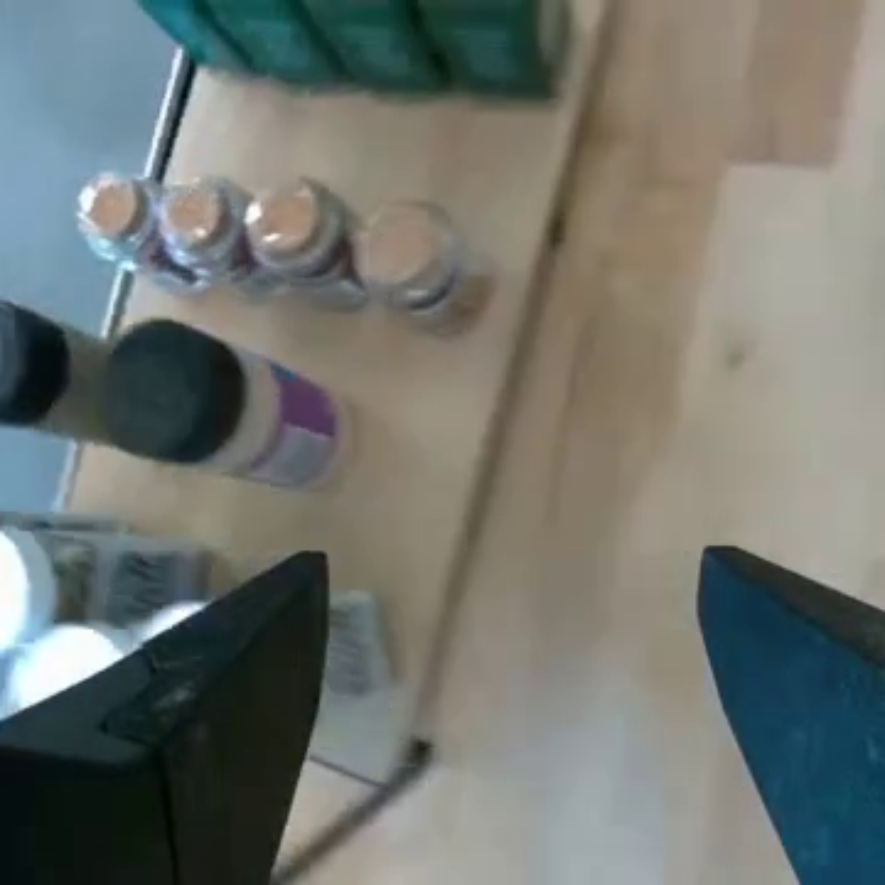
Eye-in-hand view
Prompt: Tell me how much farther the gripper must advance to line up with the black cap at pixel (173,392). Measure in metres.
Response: 0.139m.

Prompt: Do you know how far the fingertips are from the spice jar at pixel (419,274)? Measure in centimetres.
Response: 18.9cm.

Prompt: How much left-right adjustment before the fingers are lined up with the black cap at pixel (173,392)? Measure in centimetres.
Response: Left: 9.0cm.

